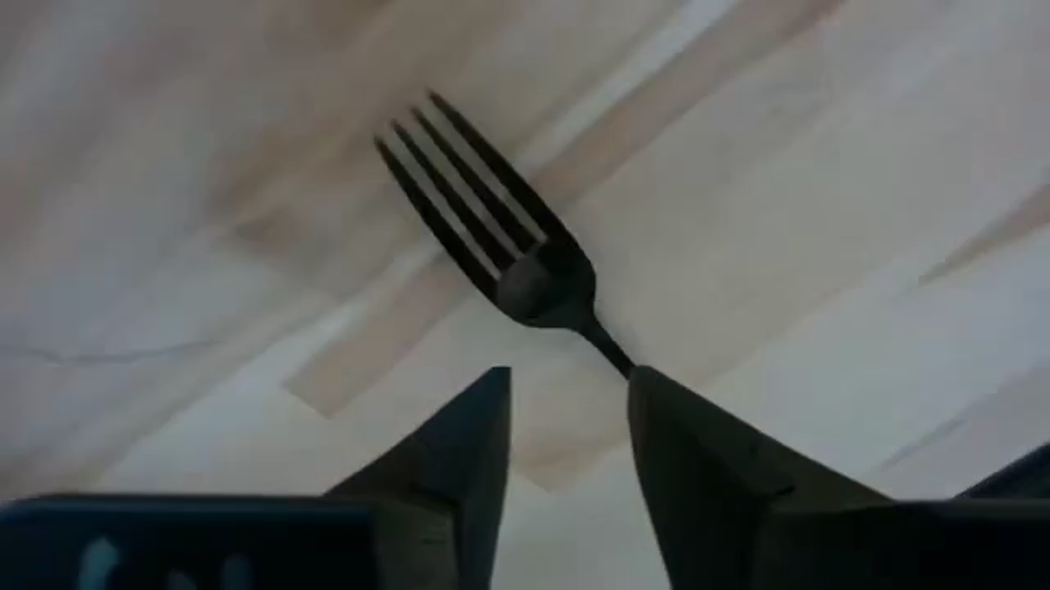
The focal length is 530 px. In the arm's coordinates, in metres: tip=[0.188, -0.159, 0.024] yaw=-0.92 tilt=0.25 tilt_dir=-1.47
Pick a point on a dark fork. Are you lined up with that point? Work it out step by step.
Dark fork: pixel (542, 285)
Going straight down, the gripper lands at: (547, 330)
Error right in the picture ≈ -0.002 m
Error up in the picture ≈ 0.014 m
Picture right, in the arm's axes = (cos(yaw), sin(yaw)) = (cos(-0.92), sin(-0.92)) = (0.606, -0.796)
Picture up, in the arm's axes = (-sin(yaw), cos(yaw)) = (0.796, 0.606)
Move = error right × picture right + error up × picture up = -0.002 × (0.606, -0.796) + 0.014 × (0.796, 0.606) = (0.010, 0.010) m
Target = tip + move = (0.188, -0.159) + (0.010, 0.010) = (0.198, -0.149) m
Length of the move = √(0.010² + 0.010²) = 0.014 m
Lined up (within 0.02 m)? 0.014 < 0.02, so yes
